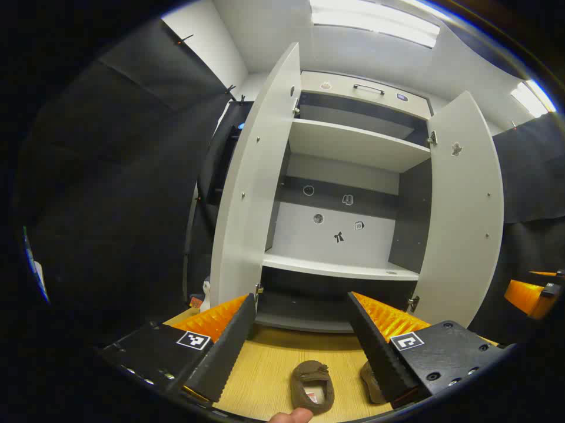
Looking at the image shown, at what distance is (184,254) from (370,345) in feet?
3.78

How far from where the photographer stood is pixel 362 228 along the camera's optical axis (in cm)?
70.0

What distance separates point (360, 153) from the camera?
610 mm

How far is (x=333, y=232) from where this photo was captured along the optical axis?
71.3 centimetres

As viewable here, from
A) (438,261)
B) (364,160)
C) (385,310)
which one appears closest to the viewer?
(385,310)

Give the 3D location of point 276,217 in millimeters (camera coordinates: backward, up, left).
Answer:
(-718, -27, 24)

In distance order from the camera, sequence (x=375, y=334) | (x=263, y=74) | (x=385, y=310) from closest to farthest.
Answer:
(x=375, y=334)
(x=385, y=310)
(x=263, y=74)

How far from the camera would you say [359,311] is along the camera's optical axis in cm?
10.5

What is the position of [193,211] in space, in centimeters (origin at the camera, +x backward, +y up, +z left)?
(-109.7, 0.3, 56.6)

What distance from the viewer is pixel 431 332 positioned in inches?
1.99

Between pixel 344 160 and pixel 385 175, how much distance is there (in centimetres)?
19.9

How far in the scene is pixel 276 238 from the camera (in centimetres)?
73.5

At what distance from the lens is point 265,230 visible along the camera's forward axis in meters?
0.42

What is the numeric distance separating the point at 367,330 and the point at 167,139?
3.408 ft

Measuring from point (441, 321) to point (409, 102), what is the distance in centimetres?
76.9

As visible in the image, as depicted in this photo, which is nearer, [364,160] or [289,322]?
[289,322]

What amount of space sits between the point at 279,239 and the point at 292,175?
0.29m

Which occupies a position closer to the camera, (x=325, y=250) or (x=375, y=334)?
(x=375, y=334)

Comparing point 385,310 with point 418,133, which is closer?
point 385,310

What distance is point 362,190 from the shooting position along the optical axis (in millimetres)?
712

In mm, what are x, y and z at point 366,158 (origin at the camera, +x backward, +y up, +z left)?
(-645, 234, -319)

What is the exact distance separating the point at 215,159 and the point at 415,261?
3.922ft

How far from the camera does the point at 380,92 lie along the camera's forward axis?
0.46 m
